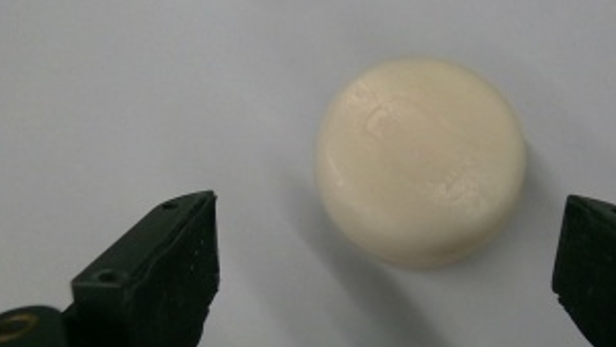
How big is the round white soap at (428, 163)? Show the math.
Actual size ≈ 6.1 cm
Edge pixels: (317, 163), (524, 163)
Size in the image = 524 − 317 = 207 px
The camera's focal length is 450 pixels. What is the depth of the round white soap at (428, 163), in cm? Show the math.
Distance from the camera = focal length × actual size / size in the image = 450 × 6.1 / 207 = 13.3 cm
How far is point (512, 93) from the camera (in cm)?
17.1
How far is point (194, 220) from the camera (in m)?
0.083
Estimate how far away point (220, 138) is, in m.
0.169
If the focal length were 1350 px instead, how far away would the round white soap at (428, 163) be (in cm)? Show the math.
Distance from the camera = focal length × actual size / size in the image = 1350 × 6.1 / 207 = 39.8 cm
